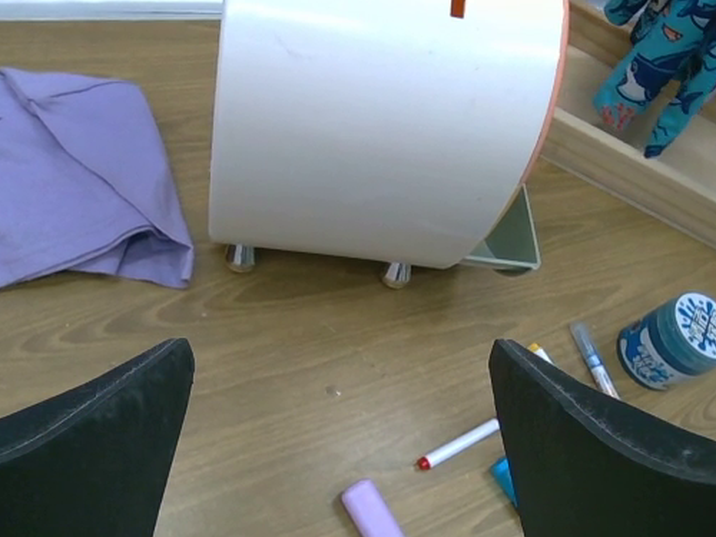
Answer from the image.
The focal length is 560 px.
**Question:** Estimate how far from the lens point [258, 483] is. Answer in millimetres.
**Answer:** 363

**Question:** How far away from the viewer does point [46, 55] sit, in millimetres?
**Answer:** 491

**Question:** how far away is point [244, 337] from the camera in this shot
Answer in millimetres.
**Answer:** 411

**Question:** Would point [169, 251] be farther from the viewpoint than point [540, 311]? True or false?
**Answer:** false

**Question:** Okay, point [683, 420] versus point [566, 73]: which one's closer to the camera?
**Answer:** point [683, 420]

**Question:** Give the 3D distance separating point [683, 420] and point [258, 483]. Answer in millimetres.
**Answer:** 370

**Question:** Tell me the distance between point [566, 73] and point [244, 337]. Answer in millimetres.
**Answer:** 523

